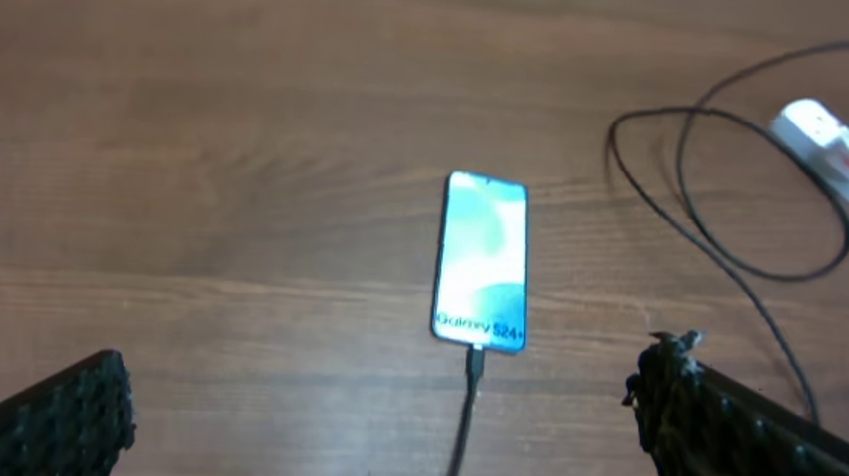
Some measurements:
**16cm wide hole, the phone located at (481, 272) pass or not
(A) Yes
(B) No**
(A)

**Depth of the phone located at (481, 272) from the viewer?
(A) 142.8cm
(B) 22.4cm
(C) 41.5cm
(D) 77.0cm**
(C)

